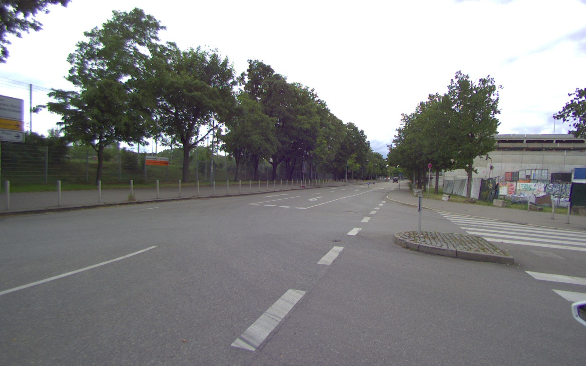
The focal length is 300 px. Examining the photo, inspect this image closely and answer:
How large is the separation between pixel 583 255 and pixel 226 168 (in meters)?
38.2

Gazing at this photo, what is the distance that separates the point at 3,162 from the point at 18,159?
3.22ft

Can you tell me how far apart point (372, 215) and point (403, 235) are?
4.93m

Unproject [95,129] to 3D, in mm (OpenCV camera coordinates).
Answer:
(-12106, -3222, 18168)

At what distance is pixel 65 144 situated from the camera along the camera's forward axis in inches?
854

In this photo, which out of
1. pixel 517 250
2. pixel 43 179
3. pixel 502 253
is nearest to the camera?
pixel 502 253

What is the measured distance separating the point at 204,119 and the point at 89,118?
1281 centimetres

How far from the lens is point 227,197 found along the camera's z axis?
1812 centimetres

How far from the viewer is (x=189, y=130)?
26951mm

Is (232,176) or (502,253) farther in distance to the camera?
(232,176)

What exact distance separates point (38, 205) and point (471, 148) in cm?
2755

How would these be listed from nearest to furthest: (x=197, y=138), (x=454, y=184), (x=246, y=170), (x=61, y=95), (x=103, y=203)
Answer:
(x=103, y=203) → (x=61, y=95) → (x=197, y=138) → (x=454, y=184) → (x=246, y=170)

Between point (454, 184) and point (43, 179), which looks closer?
point (43, 179)

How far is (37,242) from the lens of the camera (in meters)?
6.31

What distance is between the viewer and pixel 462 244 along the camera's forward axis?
6807 mm

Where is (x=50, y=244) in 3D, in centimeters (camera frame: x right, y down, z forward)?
(-508, 117, 624)

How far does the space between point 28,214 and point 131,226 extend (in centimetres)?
403

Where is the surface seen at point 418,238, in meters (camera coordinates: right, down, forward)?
(2.95, 1.23, 7.17)

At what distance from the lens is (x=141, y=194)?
16.0m

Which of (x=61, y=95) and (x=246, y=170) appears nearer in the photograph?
(x=61, y=95)

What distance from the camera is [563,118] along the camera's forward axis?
1784 cm

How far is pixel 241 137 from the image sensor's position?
31691 mm

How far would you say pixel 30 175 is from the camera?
59.1ft
